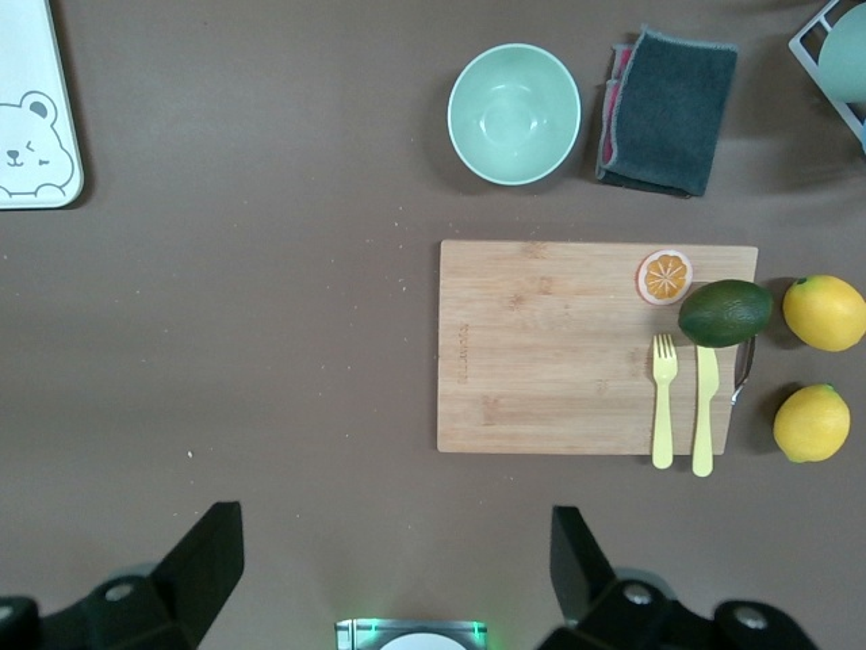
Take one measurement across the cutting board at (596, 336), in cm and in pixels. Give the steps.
Physical size ≈ 23.7 cm
Edge pixels: (594, 453), (598, 242)
Size in the image = √((598 − 594)² + (453 − 242)²) = 211 px
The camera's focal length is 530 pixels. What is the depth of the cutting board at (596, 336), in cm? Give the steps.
Depth = focal length × physical size ÷ size in the image = 530 × 23.7 ÷ 211 = 59.5 cm
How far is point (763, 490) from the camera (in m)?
0.618
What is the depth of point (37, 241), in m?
0.555
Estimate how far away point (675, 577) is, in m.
0.649
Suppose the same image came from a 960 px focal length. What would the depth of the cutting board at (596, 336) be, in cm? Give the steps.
Depth = focal length × physical size ÷ size in the image = 960 × 23.7 ÷ 211 = 107.8 cm
